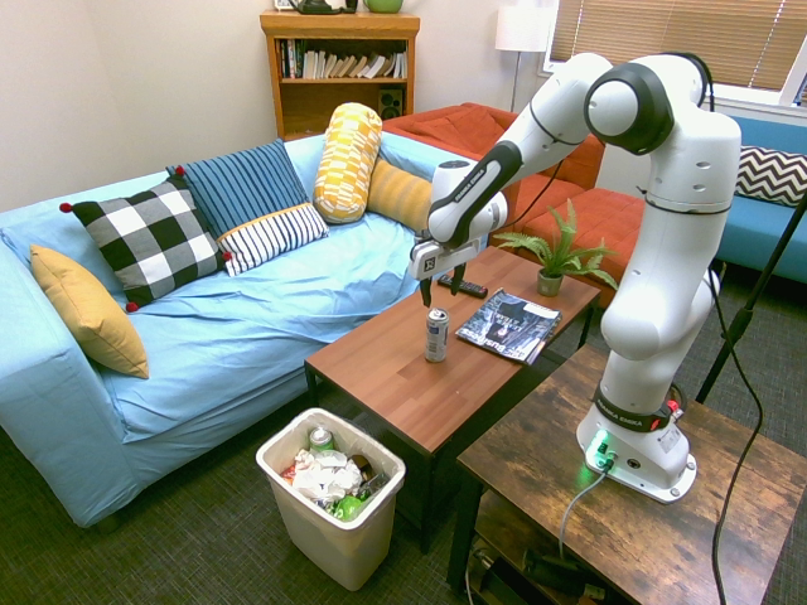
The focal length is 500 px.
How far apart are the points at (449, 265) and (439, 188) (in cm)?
20.1
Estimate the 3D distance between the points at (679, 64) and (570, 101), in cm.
14.3
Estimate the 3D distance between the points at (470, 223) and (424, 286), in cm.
27.6
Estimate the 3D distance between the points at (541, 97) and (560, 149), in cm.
8.8
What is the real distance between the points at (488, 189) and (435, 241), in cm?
16.2
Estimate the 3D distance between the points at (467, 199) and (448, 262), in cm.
27.7
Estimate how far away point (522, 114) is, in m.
0.83
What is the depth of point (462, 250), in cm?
118.0
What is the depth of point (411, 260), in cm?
112.2
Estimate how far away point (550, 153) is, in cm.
82.2
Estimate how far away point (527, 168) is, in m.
0.84
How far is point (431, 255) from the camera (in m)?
1.12
